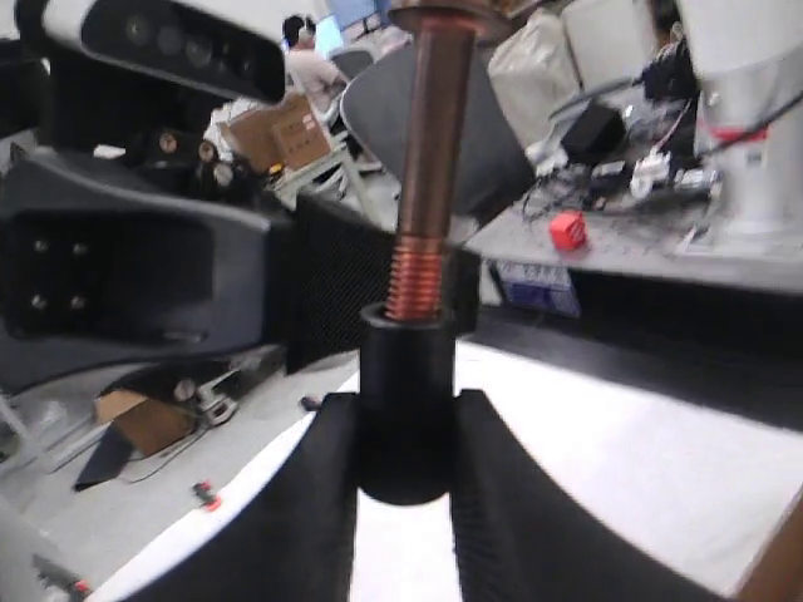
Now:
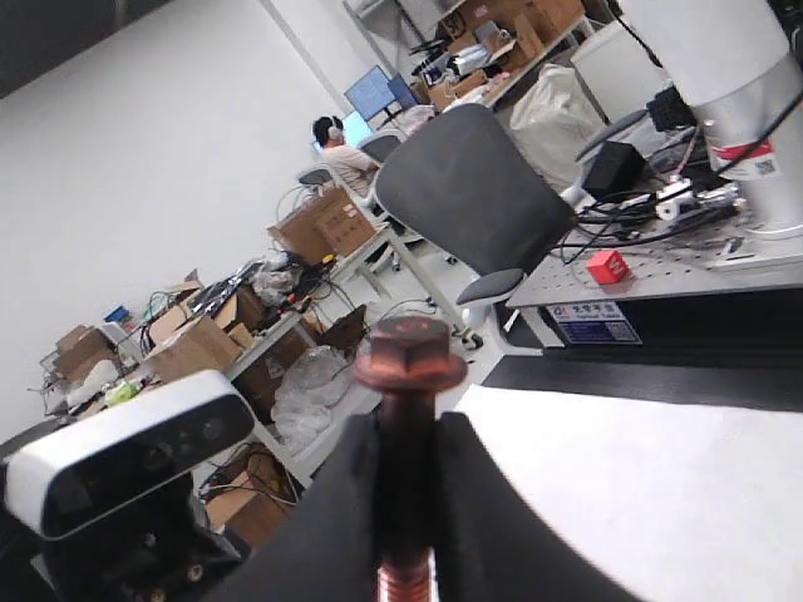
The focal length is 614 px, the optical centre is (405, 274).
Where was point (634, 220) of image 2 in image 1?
[603, 187]
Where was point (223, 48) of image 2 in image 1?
out of view
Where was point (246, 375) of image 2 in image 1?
hidden
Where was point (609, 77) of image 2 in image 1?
[595, 39]
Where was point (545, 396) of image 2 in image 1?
[476, 350]
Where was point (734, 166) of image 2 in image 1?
[723, 149]
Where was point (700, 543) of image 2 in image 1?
[607, 525]
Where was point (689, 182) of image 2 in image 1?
[669, 158]
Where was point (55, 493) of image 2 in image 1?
moved
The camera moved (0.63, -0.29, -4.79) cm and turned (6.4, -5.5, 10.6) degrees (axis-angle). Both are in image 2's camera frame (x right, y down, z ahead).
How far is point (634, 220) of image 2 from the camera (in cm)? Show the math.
Match in image 1: (603, 187)
Lens distortion: small
With the camera's turn undone = (603, 187) rotated by (-6.4, 5.5, -10.6) degrees = (653, 213)
Shift in x = 653 − 634 = 19 px
Pixels from centre = 653 − 405 = 248 px
Depth = (focal length × move right − pixels from centre × move ahead) / shift = (614 × 0.63 − 248 × (-4.79)) / 19 = (386.82 − (-1187.92)) / 19 = 1574.74 / 19 = 82.9 cm
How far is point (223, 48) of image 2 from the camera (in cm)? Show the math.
Match in image 1: out of view, so can't triangulate
Estimated depth ≈ 426.4 cm
